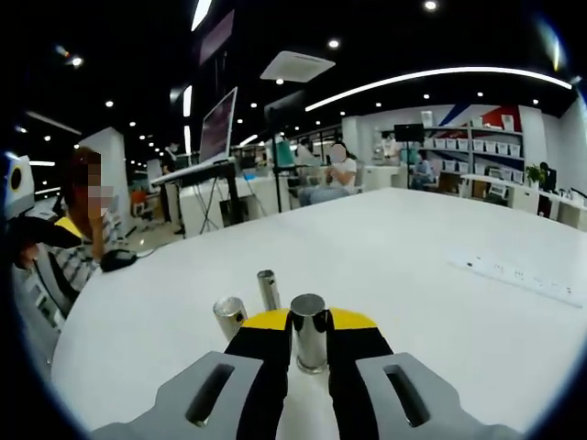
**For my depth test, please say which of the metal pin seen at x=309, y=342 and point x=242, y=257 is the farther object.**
point x=242, y=257

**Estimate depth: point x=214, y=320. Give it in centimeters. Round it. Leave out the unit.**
17

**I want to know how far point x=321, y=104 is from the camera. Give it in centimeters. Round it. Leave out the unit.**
451

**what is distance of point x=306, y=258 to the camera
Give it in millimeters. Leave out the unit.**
289

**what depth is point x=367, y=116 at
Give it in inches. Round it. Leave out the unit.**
209

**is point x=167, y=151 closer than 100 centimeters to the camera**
no

